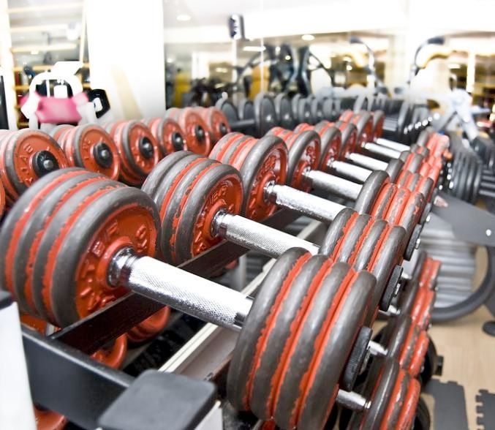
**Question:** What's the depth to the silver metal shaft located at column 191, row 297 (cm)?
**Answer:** about 75.5 cm

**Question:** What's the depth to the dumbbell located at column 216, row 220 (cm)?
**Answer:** about 95.0 cm

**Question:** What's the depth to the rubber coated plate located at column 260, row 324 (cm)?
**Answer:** about 65.7 cm

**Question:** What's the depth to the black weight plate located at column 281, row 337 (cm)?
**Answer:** about 65.0 cm

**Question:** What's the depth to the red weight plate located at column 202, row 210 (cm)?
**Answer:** about 92.2 cm

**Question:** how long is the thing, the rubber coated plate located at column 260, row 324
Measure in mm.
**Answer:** about 156 mm

